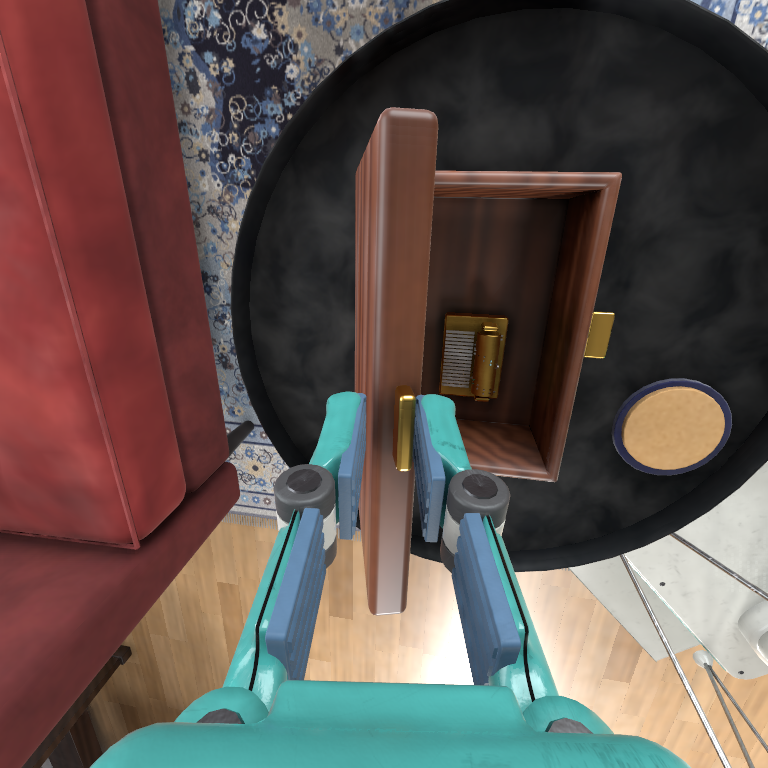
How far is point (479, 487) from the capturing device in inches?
3.91

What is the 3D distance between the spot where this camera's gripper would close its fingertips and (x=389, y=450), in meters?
0.02

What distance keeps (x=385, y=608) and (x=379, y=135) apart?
0.19 meters

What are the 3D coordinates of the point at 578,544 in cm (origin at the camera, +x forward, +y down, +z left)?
(39.7, 15.8, -19.1)

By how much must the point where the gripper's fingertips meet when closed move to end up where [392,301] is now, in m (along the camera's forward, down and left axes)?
(-0.001, -0.048, -0.001)

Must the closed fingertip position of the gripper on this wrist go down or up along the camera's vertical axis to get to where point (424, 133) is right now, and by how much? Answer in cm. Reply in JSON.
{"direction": "up", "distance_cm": 9.4}

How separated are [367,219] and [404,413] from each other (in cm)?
7.9

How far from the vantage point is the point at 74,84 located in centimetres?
40.1

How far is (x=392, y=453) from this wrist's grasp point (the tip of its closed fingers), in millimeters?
19

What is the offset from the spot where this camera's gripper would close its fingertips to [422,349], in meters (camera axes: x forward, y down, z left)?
(0.008, -0.033, -0.012)

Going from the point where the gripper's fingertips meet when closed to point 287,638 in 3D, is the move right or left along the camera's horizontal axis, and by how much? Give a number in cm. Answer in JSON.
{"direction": "left", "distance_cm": 1.8}

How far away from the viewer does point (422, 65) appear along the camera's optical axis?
28.7 centimetres

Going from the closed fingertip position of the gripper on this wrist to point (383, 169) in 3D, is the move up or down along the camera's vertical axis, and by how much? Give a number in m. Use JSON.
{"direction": "up", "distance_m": 0.085}

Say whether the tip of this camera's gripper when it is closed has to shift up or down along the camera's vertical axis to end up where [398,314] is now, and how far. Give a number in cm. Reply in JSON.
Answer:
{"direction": "up", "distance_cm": 4.4}

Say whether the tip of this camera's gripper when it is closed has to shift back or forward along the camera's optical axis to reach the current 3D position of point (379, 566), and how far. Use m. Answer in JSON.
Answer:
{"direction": "forward", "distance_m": 0.039}

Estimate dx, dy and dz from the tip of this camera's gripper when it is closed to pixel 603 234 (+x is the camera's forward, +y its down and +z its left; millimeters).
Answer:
(96, -106, -123)

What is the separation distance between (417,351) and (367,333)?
34 millimetres

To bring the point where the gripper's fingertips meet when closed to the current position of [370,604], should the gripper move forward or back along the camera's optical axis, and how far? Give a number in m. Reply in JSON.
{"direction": "forward", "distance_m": 0.049}

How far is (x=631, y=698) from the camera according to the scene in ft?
3.44

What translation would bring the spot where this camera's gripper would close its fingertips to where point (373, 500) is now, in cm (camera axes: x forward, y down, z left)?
(2.8, 2.6, 0.6)
